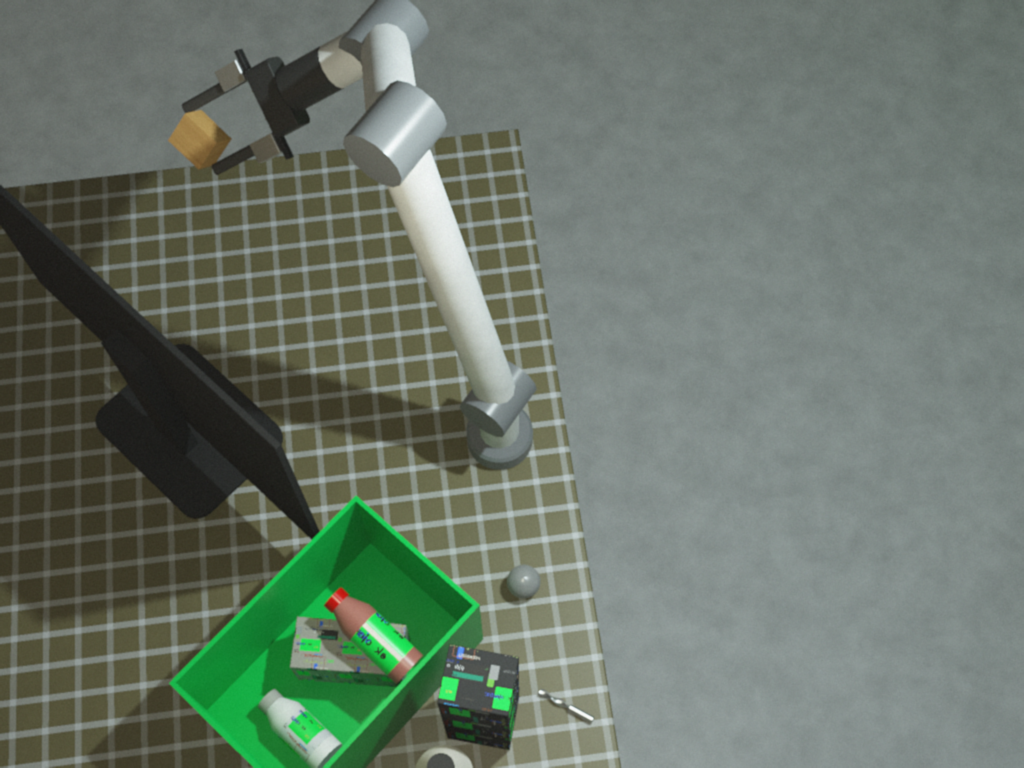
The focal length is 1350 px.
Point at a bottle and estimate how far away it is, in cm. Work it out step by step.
Location: (373, 635)
Endpoints: (332, 596), (409, 669)
Span in pixels = sqrt((409 - 332)^2 + (669 - 596)^2) = 106 px
True span: about 12.5 cm
Distance from the camera = focal length * true span / span in pixels = 1350 * 12.5 / 106 = 159.2 cm
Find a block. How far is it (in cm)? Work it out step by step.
Location: (199, 139)
Endpoints: (180, 121), (219, 157)
Span in pixels = sqrt((219 - 180)^2 + (157 - 121)^2) = 53 px
True span: about 5.9 cm
Distance from the camera = focal length * true span / span in pixels = 1350 * 5.9 / 53 = 150.3 cm
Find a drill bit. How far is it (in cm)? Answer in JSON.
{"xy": [565, 705], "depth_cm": 166.7}
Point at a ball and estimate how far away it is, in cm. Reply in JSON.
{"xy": [523, 581], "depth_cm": 169.6}
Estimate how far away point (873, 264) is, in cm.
298.7
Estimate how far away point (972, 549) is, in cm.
271.9
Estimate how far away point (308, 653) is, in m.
1.625
